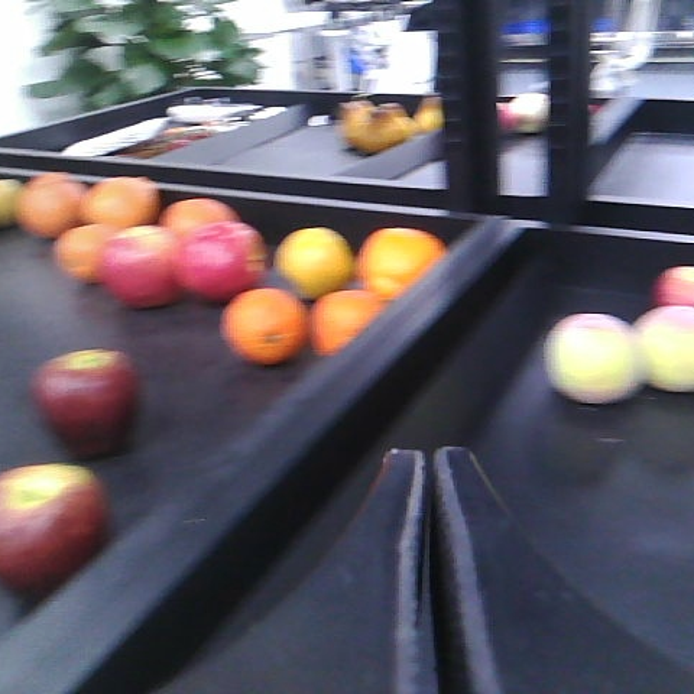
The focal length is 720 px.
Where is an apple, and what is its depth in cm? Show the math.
Pixel: (39, 516)
Edges: (38, 464), (38, 593)
Span in pixels = 593 − 464 = 129 px
True span ≈ 7.6 cm
Distance = focal length × true span / span in pixels = 720 × 7.6 / 129 = 42.4 cm
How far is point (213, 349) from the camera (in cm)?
75.9
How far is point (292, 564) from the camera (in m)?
0.45
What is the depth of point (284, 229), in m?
1.03
